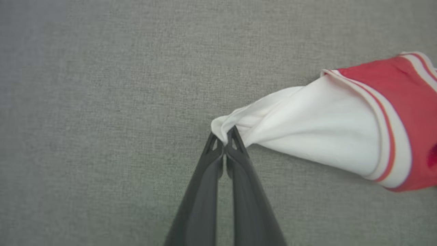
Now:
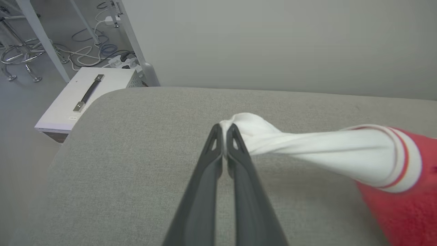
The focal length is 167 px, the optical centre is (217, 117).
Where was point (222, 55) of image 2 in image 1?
out of view
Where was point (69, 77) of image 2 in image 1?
out of view
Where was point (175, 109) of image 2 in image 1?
out of view
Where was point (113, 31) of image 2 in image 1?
out of view
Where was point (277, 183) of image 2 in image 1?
[296, 11]
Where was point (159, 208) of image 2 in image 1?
[100, 39]
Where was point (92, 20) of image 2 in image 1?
out of view
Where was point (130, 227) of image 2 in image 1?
[57, 63]
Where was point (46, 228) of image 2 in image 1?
out of view
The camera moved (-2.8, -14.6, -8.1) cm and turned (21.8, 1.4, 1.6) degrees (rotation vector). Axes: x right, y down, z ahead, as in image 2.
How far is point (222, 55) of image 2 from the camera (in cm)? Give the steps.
Match in image 1: out of view, so can't triangulate
Depth by eye ≈ 57.2 cm
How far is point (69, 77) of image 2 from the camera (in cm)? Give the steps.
Match in image 1: out of view, so can't triangulate
Depth by eye ≈ 92.1 cm
